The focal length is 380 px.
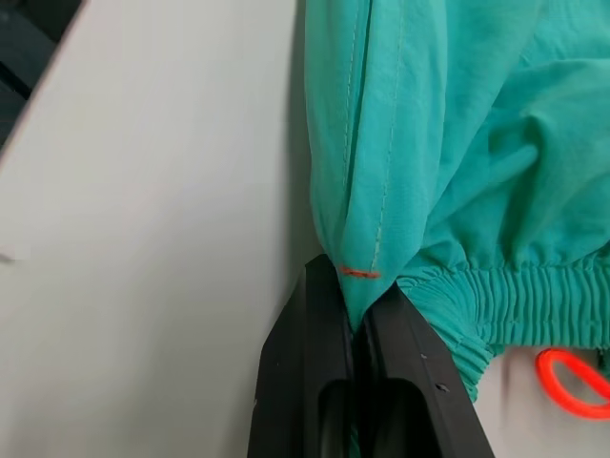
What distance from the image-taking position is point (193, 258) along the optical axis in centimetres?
9.4

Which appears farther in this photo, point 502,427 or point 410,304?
point 502,427

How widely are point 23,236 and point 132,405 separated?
46mm

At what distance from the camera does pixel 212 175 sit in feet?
0.32

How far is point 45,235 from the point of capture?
86 millimetres

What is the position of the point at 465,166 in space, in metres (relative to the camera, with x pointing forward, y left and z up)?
(0.101, -0.044, 0.017)

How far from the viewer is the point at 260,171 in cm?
10.2

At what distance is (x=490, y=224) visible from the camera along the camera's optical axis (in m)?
0.10

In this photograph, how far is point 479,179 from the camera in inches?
3.94

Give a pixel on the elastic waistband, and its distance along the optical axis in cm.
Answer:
(518, 306), 10.3 cm

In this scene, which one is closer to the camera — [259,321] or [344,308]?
[344,308]

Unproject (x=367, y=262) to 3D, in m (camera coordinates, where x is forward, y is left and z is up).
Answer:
(0.067, -0.012, -0.006)

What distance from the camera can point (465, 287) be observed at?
0.326ft

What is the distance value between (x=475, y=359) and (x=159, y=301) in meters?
0.08

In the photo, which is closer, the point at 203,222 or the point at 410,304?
the point at 410,304

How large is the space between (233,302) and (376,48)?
0.07m

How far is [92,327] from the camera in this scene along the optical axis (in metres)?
0.09

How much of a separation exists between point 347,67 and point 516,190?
61 mm
